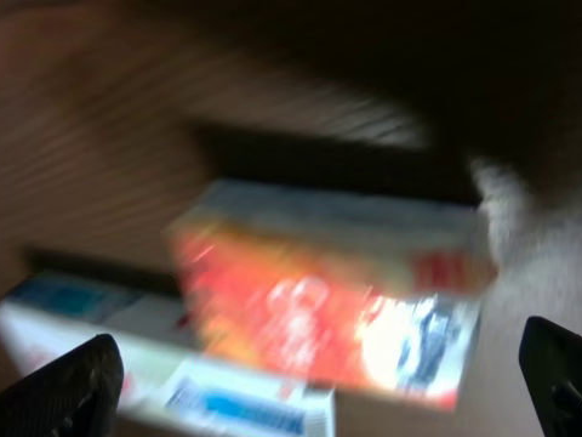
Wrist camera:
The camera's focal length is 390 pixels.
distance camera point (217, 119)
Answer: about 10cm
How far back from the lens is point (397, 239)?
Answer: about 8cm
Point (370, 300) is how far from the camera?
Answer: about 8cm
